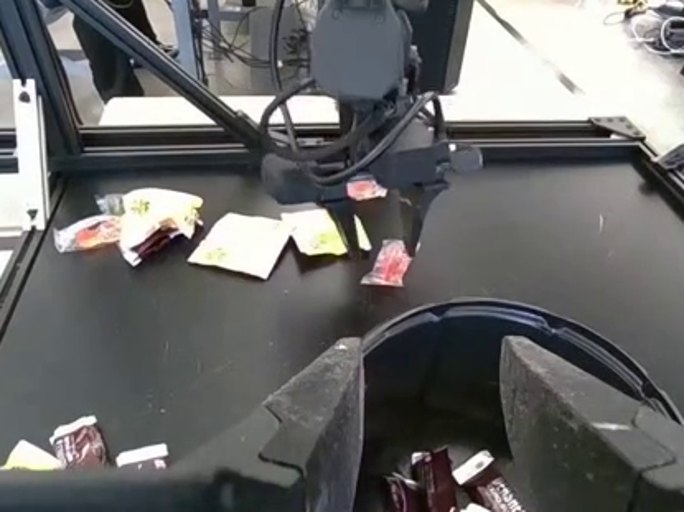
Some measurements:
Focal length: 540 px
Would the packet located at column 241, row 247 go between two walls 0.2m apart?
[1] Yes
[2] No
1
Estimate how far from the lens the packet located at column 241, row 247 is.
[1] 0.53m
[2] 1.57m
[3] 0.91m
1
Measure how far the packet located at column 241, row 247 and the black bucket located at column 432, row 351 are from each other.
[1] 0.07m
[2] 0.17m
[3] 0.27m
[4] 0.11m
3
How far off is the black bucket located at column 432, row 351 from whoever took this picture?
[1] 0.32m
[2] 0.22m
1
